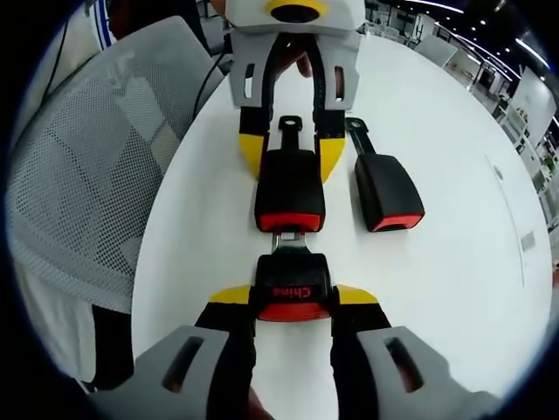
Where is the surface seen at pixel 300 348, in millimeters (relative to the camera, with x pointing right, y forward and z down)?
(10, 105, 99)

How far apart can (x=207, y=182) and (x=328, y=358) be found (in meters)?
0.188

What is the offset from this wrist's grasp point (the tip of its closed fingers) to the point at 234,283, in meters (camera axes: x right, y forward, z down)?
(-0.042, 0.002, -0.006)

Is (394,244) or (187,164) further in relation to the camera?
(187,164)

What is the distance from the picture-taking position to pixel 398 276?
5.04 inches

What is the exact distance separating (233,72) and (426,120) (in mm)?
342

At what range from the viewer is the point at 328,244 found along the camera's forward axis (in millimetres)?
143

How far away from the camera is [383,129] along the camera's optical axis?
21.7cm

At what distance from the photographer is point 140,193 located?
167 millimetres

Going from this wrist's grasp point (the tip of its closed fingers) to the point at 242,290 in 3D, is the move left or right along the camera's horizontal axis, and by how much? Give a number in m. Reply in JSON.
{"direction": "left", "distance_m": 0.029}

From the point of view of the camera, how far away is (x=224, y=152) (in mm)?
191

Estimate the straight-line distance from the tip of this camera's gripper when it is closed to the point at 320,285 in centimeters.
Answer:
2.8

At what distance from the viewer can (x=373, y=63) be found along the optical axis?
0.382 m

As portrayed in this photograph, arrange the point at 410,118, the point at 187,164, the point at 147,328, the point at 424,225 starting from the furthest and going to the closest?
the point at 410,118 → the point at 187,164 → the point at 424,225 → the point at 147,328

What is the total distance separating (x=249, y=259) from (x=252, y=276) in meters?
0.014

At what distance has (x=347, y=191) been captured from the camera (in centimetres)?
16.7

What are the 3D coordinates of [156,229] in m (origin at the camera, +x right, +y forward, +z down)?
(-0.124, 0.147, 0.020)

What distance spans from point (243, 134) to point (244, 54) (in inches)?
2.56

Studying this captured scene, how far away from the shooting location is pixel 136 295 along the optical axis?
11.5cm

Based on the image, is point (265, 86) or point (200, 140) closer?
point (265, 86)

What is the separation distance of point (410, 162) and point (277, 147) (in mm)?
165

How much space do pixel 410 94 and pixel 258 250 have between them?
0.442 m

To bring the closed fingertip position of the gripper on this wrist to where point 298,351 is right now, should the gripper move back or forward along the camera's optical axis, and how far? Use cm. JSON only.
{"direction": "back", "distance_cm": 2.2}

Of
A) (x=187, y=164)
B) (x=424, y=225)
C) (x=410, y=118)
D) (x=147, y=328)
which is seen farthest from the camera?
(x=410, y=118)

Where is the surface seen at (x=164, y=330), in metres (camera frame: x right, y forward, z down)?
(-0.100, 0.104, 0.100)

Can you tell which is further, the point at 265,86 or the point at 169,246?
the point at 169,246

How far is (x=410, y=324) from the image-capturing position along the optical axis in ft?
0.349
